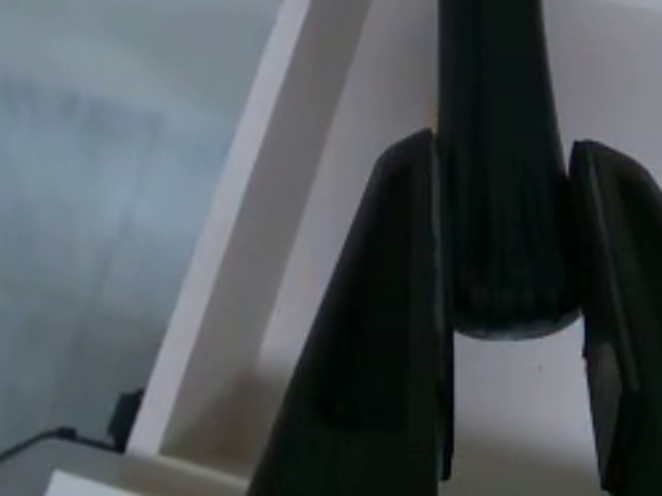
The estimated depth of point (33,494) from the camera is 777 mm.
In the depth comparison of point (124,238) and point (185,406), the closer one is point (185,406).
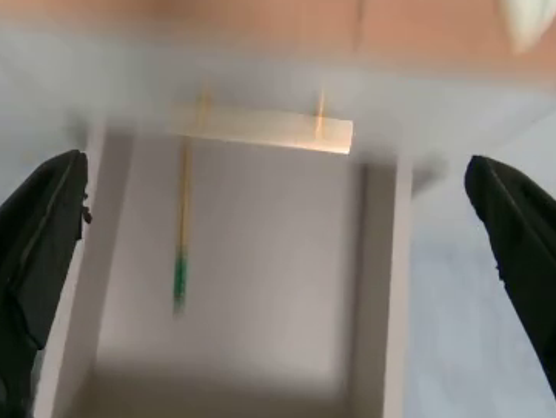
The estimated depth of the drawer @ (376,290) from the camera is 558 mm.
In the depth comparison of point (330,210) and point (425,165), the closer one is point (425,165).
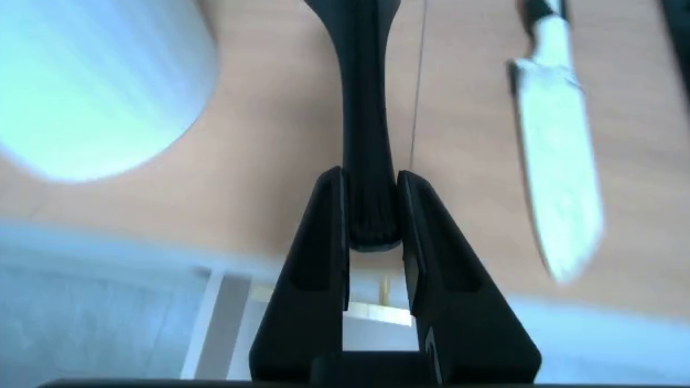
The estimated depth of point (540,24) from the camera is 288 mm.
